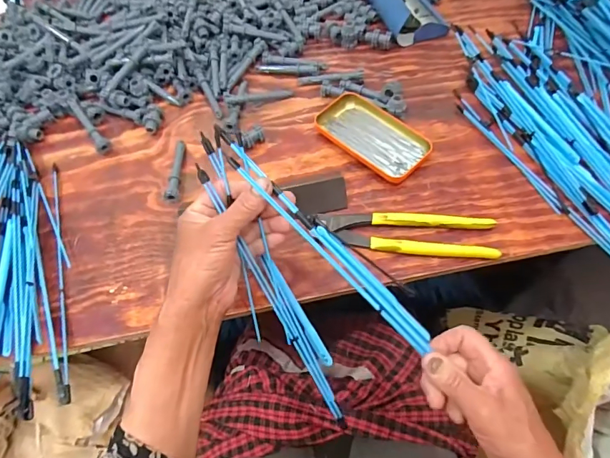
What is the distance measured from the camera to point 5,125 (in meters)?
0.581

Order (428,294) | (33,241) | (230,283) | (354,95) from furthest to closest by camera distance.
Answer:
(428,294), (354,95), (33,241), (230,283)

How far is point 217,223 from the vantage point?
34.0 centimetres

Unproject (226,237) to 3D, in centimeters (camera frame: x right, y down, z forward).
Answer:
(-6.5, 0.7, 33.8)

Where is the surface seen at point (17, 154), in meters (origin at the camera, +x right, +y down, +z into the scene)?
(-0.370, -0.095, 0.529)

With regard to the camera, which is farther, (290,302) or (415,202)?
(415,202)

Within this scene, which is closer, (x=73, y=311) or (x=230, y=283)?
(x=230, y=283)

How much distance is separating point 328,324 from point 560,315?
2.396 feet

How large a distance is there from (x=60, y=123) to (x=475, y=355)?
622mm

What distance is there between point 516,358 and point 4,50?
93.1 cm

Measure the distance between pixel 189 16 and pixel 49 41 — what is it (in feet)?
0.717

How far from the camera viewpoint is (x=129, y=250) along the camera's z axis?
47.4 cm

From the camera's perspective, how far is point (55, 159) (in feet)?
1.845

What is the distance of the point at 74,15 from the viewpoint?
726 mm

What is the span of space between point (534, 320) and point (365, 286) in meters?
0.607

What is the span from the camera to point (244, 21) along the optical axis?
0.639 m

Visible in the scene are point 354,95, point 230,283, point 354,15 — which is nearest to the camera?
point 230,283

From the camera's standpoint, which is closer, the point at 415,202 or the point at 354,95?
the point at 415,202

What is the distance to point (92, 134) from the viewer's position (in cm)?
55.3

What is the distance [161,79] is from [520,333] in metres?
0.784

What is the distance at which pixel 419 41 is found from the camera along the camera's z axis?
24.99 inches

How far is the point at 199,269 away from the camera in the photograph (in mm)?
329

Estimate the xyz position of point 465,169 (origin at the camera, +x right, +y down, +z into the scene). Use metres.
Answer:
(0.198, -0.073, 0.502)
